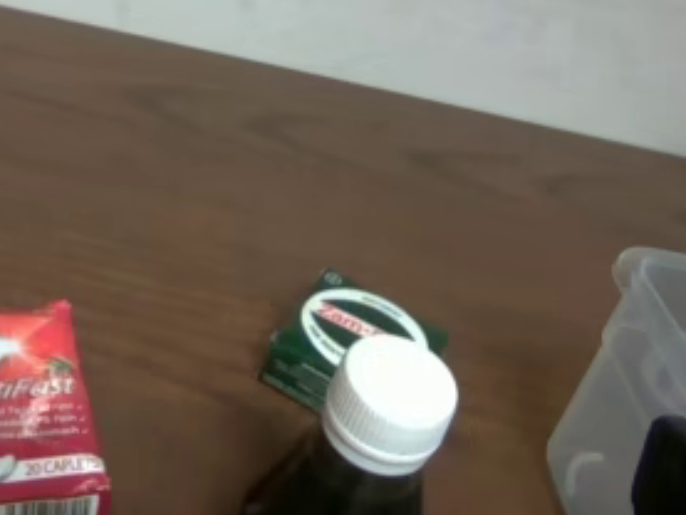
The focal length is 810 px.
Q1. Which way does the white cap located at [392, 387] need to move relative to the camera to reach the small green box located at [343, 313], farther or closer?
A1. farther

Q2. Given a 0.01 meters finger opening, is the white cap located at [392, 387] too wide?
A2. yes

